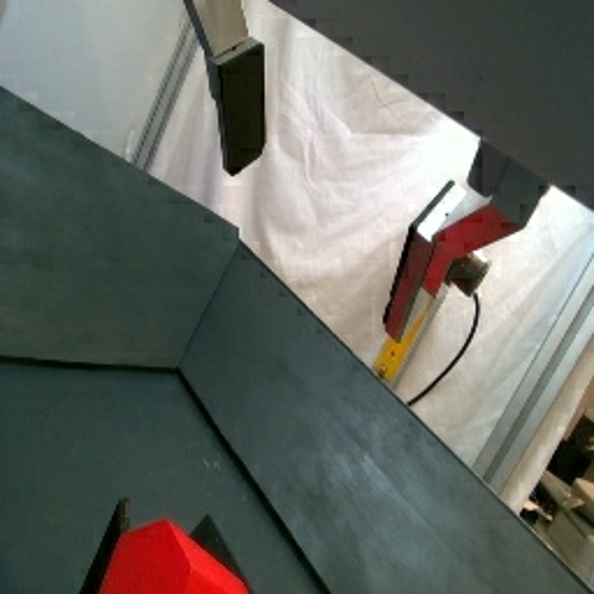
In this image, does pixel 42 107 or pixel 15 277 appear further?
pixel 42 107

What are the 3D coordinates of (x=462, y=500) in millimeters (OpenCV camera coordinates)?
(202, 176, 421)

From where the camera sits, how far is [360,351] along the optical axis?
2.016ft

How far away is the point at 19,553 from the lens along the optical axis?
23.9 centimetres

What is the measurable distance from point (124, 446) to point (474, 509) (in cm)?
38.9

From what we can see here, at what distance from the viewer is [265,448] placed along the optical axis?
0.452 metres

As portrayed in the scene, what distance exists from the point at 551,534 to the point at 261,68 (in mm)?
1270

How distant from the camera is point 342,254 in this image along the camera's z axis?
0.662 m

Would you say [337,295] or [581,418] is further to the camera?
[581,418]

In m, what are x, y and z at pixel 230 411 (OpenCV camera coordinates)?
(-0.078, 0.111, 0.479)

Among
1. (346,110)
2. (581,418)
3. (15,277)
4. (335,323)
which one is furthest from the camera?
(581,418)

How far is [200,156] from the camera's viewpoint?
0.890m

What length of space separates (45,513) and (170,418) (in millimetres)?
176

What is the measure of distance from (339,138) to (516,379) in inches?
17.33

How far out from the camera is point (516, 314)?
52.4 centimetres

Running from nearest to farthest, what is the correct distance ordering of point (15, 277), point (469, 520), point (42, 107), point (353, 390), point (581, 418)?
point (15, 277), point (469, 520), point (353, 390), point (42, 107), point (581, 418)

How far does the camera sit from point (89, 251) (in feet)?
1.389

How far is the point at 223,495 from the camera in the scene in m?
0.397

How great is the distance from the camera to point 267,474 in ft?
1.427

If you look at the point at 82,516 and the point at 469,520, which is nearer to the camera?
the point at 82,516

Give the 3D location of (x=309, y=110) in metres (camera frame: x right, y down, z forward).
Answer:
(0.041, -0.296, 0.754)

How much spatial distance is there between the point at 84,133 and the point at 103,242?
0.622m

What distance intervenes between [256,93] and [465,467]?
0.438 meters
